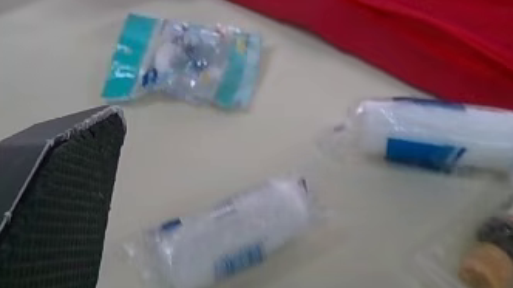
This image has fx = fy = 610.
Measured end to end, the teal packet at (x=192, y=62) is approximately 9.0 cm.
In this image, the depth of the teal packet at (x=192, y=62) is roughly 37.3 cm.
